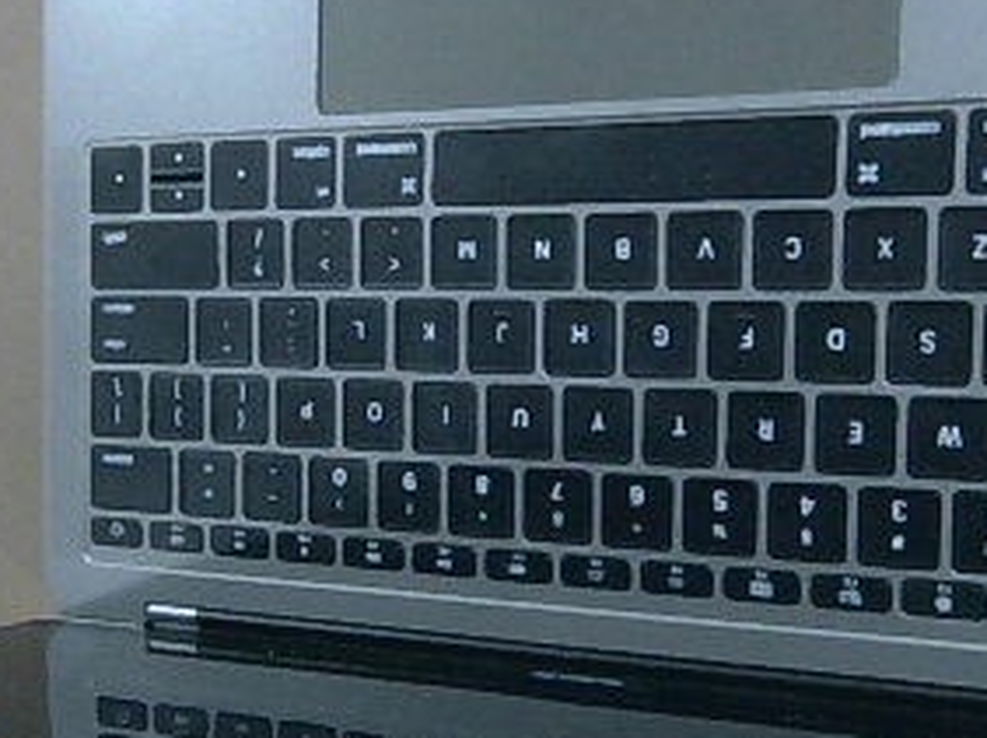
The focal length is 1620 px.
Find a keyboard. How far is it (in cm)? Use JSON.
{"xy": [894, 369], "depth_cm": 32.3}
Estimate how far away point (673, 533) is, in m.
0.345
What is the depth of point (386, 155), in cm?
36.9
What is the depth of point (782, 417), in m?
0.333
